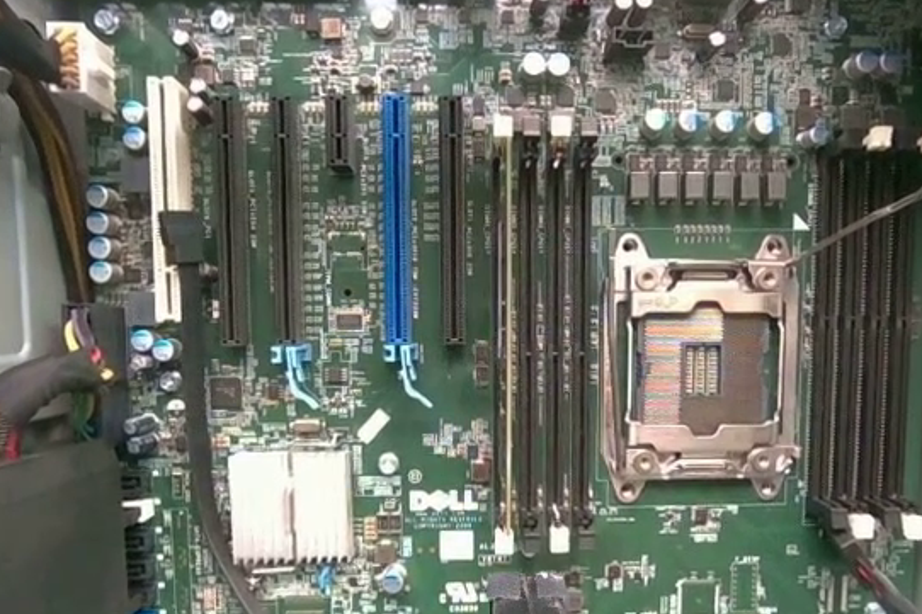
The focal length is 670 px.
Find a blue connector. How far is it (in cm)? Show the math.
Location: (400, 349)
Edge pixels: (386, 94), (408, 396)
Apparent span = sqrt((408 - 386)^2 + (396 - 94)^2) = 303 px
True span: about 10.8 cm
Depth = focal length * true span / apparent span = 670 * 10.8 / 303 = 23.9 cm
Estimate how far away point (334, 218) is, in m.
0.252
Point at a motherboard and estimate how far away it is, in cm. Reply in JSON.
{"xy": [528, 332], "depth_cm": 25.5}
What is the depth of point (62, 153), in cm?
23.0
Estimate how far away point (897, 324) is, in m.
0.257
